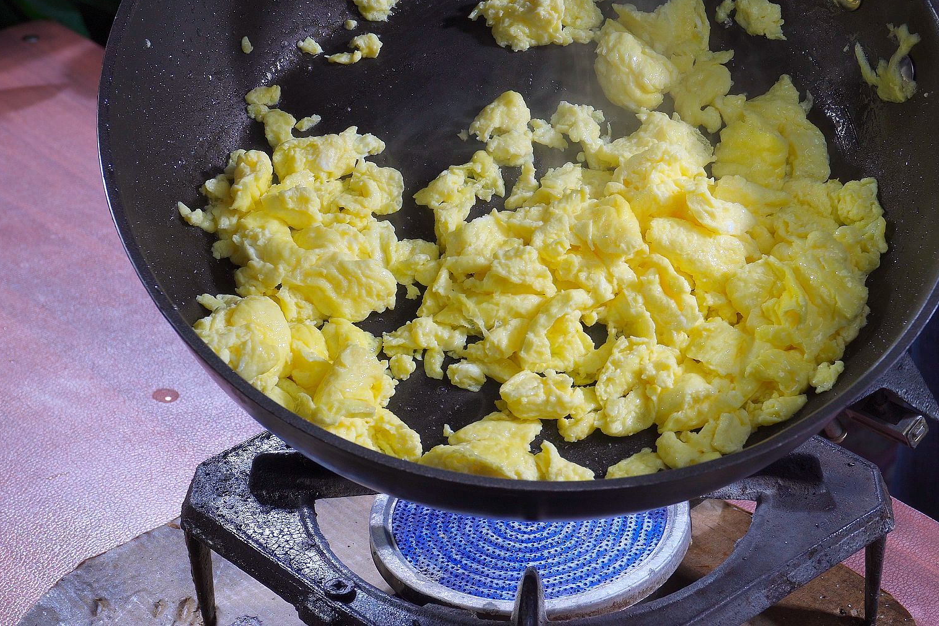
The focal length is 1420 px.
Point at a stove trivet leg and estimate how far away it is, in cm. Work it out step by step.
Pixel: (874, 577)
Opposite edges: (869, 625), (879, 538)
Size in pixels = √((879 - 869)² + (625 - 538)²) = 88 px
Real size ≈ 3.1 cm
Depth = focal length × real size / size in pixels = 1420 × 3.1 / 88 = 50.0 cm
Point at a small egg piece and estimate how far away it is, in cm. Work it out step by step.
Pixel: (542, 17)
Opposite edges: (470, 18), (603, 15)
Size in pixels = √((603 - 470)² + (18 - 15)²) = 133 px
Real size ≈ 5.6 cm
Depth = focal length × real size / size in pixels = 1420 × 5.6 / 133 = 59.8 cm
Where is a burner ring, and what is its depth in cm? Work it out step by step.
Pixel: (515, 546)
Opposite edges: (373, 553), (677, 561)
Size in pixels = √((677 - 373)² + (561 - 553)²) = 304 px
Real size ≈ 10.9 cm
Depth = focal length × real size / size in pixels = 1420 × 10.9 / 304 = 50.9 cm
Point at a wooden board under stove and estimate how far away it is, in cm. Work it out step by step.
Pixel: (348, 532)
Opposite edges: (19, 625), (890, 596)
Size in pixels = √((890 - 19)² + (625 - 596)²) = 871 px
Real size ≈ 32.1 cm
Depth = focal length × real size / size in pixels = 1420 × 32.1 / 871 = 52.3 cm
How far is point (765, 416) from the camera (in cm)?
48.3
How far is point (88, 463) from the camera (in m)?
0.60
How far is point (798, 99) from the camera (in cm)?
57.4
